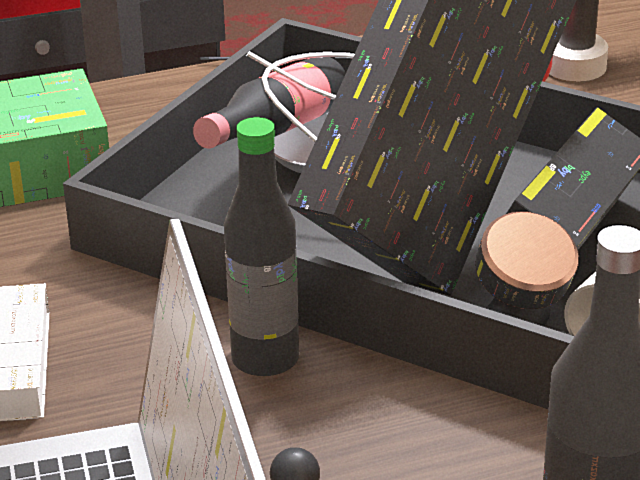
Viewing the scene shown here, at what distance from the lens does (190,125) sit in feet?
5.609

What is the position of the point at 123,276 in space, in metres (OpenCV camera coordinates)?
(-0.185, 0.034, 1.556)

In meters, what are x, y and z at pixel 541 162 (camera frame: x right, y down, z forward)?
(0.230, -0.080, 1.711)

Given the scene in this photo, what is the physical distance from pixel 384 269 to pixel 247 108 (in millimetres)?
215

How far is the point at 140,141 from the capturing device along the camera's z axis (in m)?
1.634

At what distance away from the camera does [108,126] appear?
5.887 feet

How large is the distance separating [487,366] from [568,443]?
281mm

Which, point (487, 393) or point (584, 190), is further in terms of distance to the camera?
point (584, 190)

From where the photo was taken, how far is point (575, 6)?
182.2 centimetres

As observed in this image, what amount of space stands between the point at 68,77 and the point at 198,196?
20.2cm

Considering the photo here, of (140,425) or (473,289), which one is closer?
(140,425)

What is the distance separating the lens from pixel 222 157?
173.0 centimetres

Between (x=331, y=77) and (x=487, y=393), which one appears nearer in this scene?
(x=487, y=393)

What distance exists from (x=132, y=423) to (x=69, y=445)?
0.055 metres

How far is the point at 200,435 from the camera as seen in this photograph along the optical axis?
1148 mm

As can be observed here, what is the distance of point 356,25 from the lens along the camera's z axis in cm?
390.3

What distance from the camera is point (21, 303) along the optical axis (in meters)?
1.465

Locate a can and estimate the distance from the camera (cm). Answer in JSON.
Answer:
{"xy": [526, 260], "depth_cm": 140.6}
